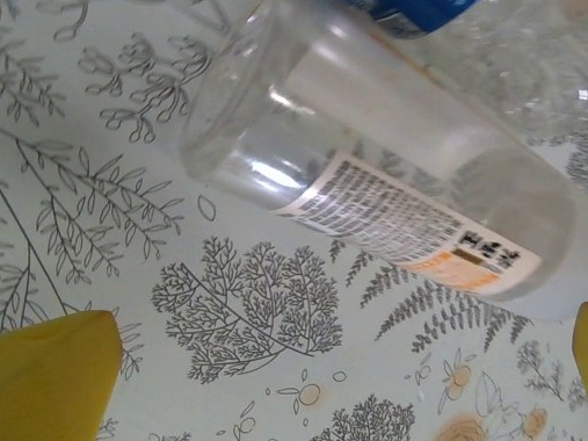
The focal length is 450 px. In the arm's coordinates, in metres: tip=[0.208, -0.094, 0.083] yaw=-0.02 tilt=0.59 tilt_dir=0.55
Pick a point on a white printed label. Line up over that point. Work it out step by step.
White printed label: pixel (355, 202)
Going straight down, the gripper lands at: (239, 238)
Offset right in the picture ≈ 0.015 m
Offset up in the picture ≈ 0.022 m
Picture right, in the arm's axes = (cos(yaw), sin(yaw)) = (cos(-0.02), sin(-0.02)) = (1.000, -0.020)
Picture up, in the arm's axes = (-sin(yaw), cos(yaw)) = (0.020, 1.000)
Move = offset right · picture right + offset up · picture up = 0.015 · (1.000, -0.020) + 0.022 · (0.020, 1.000) = (0.015, 0.022) m
Goal = tip + move = (0.208, -0.094) + (0.015, 0.022) = (0.223, -0.072) m
Distance to move = √(0.015² + 0.022²) = 0.027 m
Lined up before the move (within 0.02 m)? 0.027 ≥ 0.02, so no
